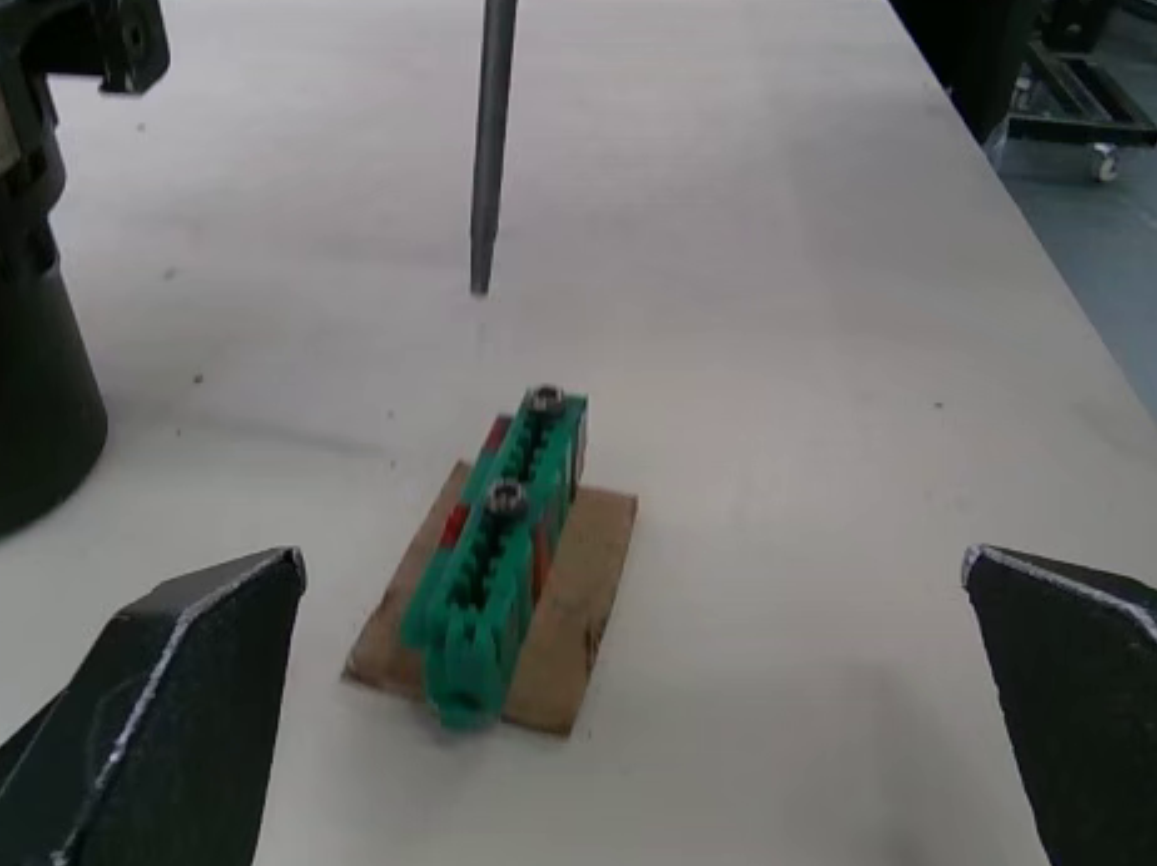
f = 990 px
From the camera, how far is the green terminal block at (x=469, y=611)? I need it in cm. I'd estimate 11.0 cm.
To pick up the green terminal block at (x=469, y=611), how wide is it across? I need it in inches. Somewhere near 0.5 in.
